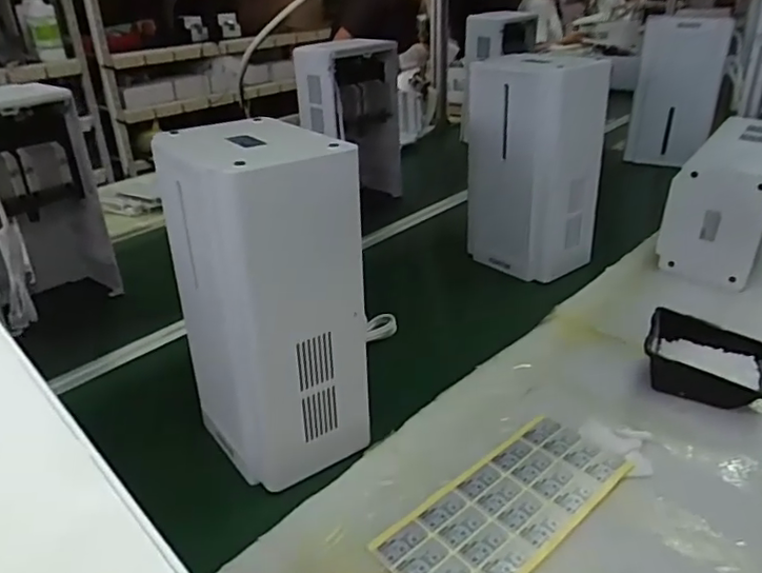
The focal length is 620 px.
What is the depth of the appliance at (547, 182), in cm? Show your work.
Opposite edges: (543, 54), (527, 281)
Real span: about 39.1 cm
Apparent span = sqrt((543 - 527)^2 + (281 - 54)^2) = 228 px
Distance = focal length * real span / apparent span = 620 * 39.1 / 228 = 106.3 cm
